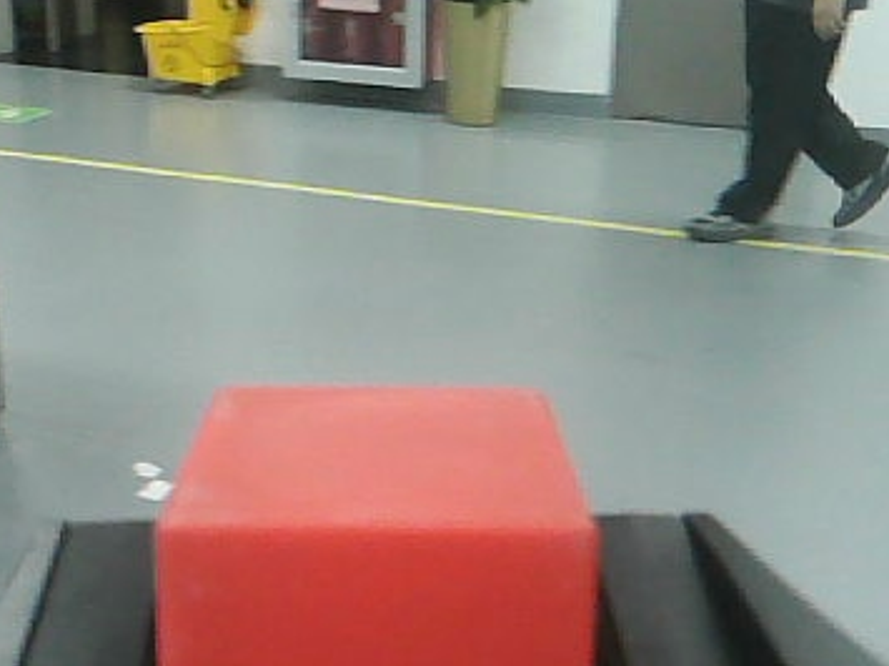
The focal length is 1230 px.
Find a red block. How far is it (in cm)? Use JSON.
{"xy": [381, 564], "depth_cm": 9.0}
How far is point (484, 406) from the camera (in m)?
0.109
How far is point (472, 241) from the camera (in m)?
3.535
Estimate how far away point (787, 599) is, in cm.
10.3
